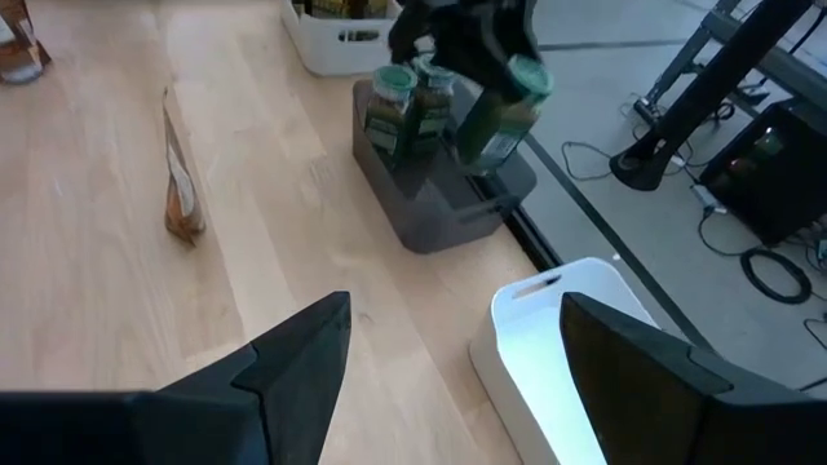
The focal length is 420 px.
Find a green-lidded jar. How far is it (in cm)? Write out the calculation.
Position in the image: (498, 123)
Endpoints: (464, 165), (542, 64)
Span in the image = sqrt((542 - 464)**2 + (165 - 64)**2) = 128 px
True span ~ 11.3 cm
Depth = focal length * true span / span in the image = 420 * 11.3 / 128 = 37.1 cm
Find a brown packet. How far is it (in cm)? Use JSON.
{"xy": [185, 225], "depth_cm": 36.0}
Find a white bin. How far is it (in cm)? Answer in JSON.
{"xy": [518, 350], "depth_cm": 38.8}
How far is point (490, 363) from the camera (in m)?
0.339
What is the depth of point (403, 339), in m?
0.376
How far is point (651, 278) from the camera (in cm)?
166.6
